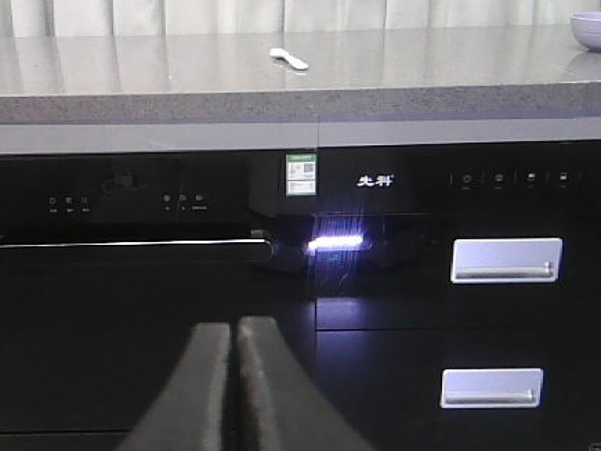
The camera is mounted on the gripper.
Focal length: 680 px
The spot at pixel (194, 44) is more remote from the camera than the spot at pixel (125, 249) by 0.348 m.
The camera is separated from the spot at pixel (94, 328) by 1.093 m.
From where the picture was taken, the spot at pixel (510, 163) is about 1.047 m away.
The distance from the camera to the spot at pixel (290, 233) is 1.062 m.
